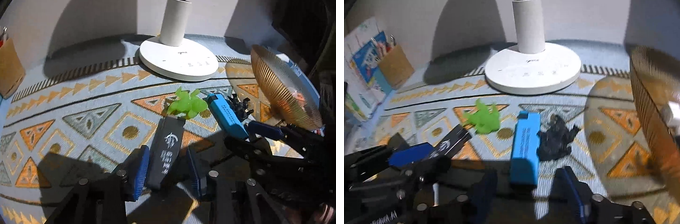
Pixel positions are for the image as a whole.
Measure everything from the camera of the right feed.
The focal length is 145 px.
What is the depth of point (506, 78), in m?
0.19
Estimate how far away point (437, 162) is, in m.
0.12
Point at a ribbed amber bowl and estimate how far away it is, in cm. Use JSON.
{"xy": [651, 116], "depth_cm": 7.4}
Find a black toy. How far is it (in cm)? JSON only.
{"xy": [555, 140], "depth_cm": 12.6}
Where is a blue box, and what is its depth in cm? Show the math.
Pixel: (525, 147)
Endpoints: (511, 149), (536, 151)
Span in the image = √((536 - 511)² + (151 - 149)²) = 25 px
True span ≈ 2.2 cm
Depth = focal length · true span / span in the image = 145 · 2.2 / 25 = 12.8 cm
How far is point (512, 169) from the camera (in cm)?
11.8
